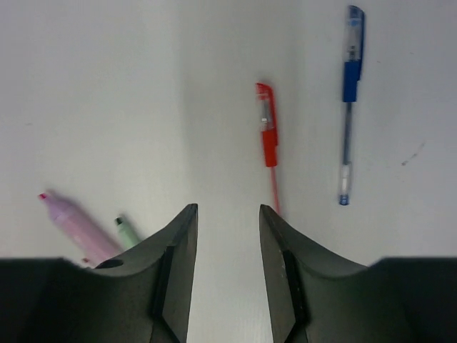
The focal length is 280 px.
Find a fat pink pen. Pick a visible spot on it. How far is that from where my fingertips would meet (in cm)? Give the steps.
Where the fingertips would meet: at (228, 211), depth ≈ 14.9 cm
Fat pink pen: at (98, 248), depth ≈ 25.6 cm
Ahead = object depth - fingertip depth = 25.6 - 14.9 = 10.7 cm
Right of the fingertips ≈ -12.0 cm
Down from the fingertips ≈ 4.9 cm
Total distance = √(ahead² + right² + down²) = √(10.7² + (-12.0)² + 4.9²) = 16.8 cm
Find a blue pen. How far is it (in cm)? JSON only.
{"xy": [355, 21], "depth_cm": 19.9}
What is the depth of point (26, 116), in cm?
23.6
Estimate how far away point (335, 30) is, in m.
0.203
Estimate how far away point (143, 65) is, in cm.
21.9
